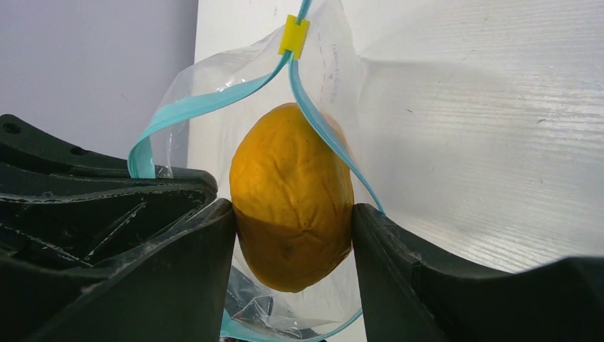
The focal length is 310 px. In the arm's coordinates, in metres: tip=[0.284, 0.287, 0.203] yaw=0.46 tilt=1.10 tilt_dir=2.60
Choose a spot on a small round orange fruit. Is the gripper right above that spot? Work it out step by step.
Small round orange fruit: pixel (292, 197)
Going straight down, the gripper lands at: (448, 187)
Error right in the picture ≈ 0.021 m, after correcting for the viewing angle (in raw pixels, the point is left of the landing spot)
Error up in the picture ≈ 0.008 m, after correcting for the viewing angle (in raw pixels, the point is below the landing spot)
Picture right, in the arm's axes = (cos(yaw), sin(yaw)) = (cos(0.46), sin(0.46)) = (0.896, 0.444)
Picture up, in the arm's axes = (-sin(yaw), cos(yaw)) = (-0.444, 0.896)
Move = error right * picture right + error up * picture up = 0.021 * (0.896, 0.444) + 0.008 * (-0.444, 0.896) = (0.015, 0.016) m
Target = tip + move = (0.284, 0.287) + (0.015, 0.016) = (0.299, 0.303) m
Length of the move = sqrt(0.015^2 + 0.016^2) = 0.022 m
Lined up (within 0.02 m)? 0.022 >= 0.02, so no
